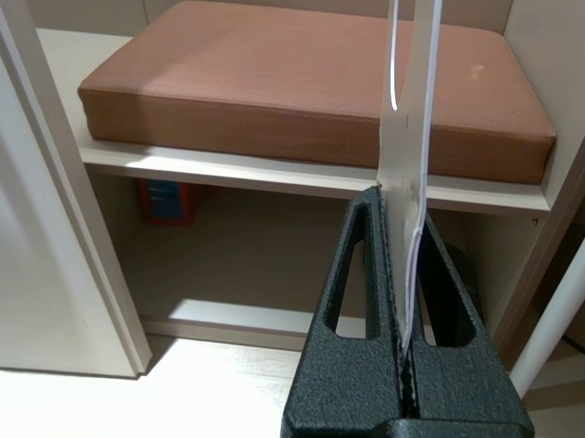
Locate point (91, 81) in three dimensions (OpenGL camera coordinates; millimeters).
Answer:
(-281, 195, -678)

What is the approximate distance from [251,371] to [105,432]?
0.863 ft

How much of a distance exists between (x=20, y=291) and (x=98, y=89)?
13.17 inches

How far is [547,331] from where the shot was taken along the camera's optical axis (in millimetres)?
640

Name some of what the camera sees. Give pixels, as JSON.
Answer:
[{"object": "sign", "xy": [412, 79]}]

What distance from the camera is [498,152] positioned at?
2.025ft

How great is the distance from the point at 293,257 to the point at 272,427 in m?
0.367

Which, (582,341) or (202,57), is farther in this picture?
(582,341)

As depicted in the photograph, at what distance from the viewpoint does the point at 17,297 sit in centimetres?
74.9

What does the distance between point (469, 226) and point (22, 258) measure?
851 millimetres

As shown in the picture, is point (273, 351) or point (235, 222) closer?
point (273, 351)

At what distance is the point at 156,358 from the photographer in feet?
2.956

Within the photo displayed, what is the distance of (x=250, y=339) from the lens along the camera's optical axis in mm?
922

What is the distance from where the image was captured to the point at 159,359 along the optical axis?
0.902m

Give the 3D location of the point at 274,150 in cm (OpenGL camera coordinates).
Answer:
(-2.3, 10.0, -68.1)

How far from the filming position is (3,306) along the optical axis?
76.6 cm

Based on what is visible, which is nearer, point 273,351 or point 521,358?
point 521,358

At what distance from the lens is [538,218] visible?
0.608m
